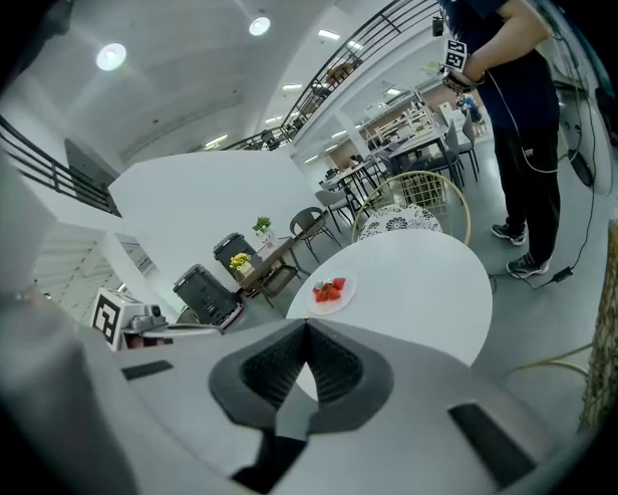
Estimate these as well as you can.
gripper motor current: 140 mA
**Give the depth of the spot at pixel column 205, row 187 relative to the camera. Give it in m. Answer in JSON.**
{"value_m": 2.54}

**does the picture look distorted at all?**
yes, it has a strong fisheye warp with dark, curved corners.

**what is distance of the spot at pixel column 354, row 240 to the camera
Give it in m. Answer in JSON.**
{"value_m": 0.80}

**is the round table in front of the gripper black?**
no, it's white

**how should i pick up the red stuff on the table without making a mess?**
grip the pieces lightly and lift them slowly so they don't get squashed or knocked off.

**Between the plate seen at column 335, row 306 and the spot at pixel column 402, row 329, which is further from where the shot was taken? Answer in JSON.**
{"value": "plate seen at column 335, row 306"}

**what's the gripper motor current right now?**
140 mA

